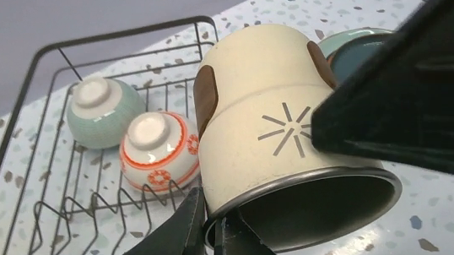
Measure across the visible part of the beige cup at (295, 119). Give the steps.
Physical size ≈ 10.3 cm
Opposite edges: (287, 27), (306, 246)
Apparent size = √((306 - 287)² + (246 - 27)²) = 220 px
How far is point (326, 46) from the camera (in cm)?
50.0
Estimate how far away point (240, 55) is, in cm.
13.9
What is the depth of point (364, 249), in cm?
35.2
